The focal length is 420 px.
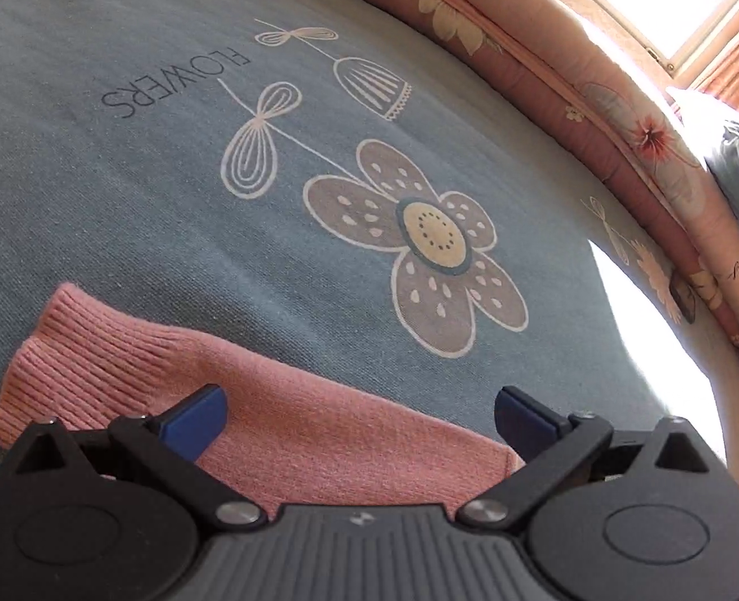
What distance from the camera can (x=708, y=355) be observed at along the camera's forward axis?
53.3cm

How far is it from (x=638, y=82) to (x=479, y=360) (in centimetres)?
63.9

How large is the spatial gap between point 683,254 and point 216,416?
86.6 centimetres

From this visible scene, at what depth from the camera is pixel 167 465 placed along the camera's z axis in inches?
2.92

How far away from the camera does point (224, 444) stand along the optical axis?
5.49 inches

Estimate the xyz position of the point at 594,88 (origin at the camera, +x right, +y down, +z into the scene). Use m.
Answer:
(0.370, -0.342, 0.552)

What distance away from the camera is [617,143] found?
60.0 centimetres

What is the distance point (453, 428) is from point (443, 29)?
64.4 centimetres

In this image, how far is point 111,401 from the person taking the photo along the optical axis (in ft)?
0.407

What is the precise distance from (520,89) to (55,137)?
2.177 ft

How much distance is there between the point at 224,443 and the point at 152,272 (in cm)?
7.8

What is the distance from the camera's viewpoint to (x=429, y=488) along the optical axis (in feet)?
0.552

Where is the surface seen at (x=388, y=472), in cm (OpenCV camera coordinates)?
(0.8, 7.1, 16.4)

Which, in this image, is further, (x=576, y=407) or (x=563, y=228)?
(x=563, y=228)

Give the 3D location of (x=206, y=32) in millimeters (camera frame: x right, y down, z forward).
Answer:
(-139, -230, 288)

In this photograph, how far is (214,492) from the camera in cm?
6.8

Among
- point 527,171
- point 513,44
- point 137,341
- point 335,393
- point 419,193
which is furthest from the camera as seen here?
point 513,44

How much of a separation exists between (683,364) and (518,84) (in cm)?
50.0

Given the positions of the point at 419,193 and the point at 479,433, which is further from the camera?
the point at 419,193

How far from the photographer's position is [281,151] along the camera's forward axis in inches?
9.83

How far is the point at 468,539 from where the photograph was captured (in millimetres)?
56

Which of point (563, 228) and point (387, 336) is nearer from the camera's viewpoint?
point (387, 336)

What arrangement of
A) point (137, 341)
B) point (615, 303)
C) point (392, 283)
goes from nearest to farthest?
1. point (137, 341)
2. point (392, 283)
3. point (615, 303)
